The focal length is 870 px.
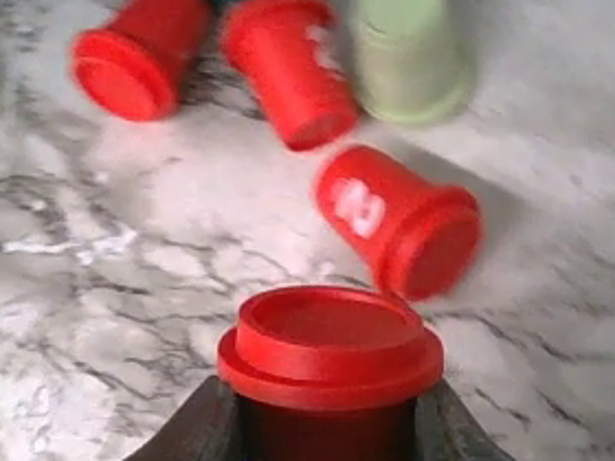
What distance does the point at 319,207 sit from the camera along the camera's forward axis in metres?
0.250

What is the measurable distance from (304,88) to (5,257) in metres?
0.115

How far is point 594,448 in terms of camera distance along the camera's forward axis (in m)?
0.218

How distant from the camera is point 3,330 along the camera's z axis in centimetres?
27.6

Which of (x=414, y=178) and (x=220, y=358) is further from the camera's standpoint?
(x=414, y=178)

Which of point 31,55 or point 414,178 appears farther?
point 31,55

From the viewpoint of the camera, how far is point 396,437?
129 millimetres

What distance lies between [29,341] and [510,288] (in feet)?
0.488

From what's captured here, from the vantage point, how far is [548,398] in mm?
226

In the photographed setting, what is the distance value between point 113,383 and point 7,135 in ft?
0.347

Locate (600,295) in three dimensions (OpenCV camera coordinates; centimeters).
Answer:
(8.1, 1.8, 23.5)

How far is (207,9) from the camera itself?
0.977 feet

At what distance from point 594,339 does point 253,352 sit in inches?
5.26

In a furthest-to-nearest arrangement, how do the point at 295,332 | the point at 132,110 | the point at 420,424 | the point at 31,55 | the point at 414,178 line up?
the point at 31,55
the point at 132,110
the point at 414,178
the point at 295,332
the point at 420,424

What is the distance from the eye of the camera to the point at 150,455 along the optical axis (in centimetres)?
10.4

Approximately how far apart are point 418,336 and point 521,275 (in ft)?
0.393

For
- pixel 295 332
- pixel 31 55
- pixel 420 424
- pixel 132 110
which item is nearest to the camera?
pixel 420 424

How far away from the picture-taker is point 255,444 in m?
0.131

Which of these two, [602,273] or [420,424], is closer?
[420,424]

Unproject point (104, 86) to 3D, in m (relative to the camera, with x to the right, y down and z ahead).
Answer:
(-0.065, -0.045, 0.282)

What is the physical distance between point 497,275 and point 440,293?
0.018 meters

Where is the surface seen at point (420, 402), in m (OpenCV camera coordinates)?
(0.017, 0.025, 0.124)

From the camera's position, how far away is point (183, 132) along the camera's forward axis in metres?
0.293
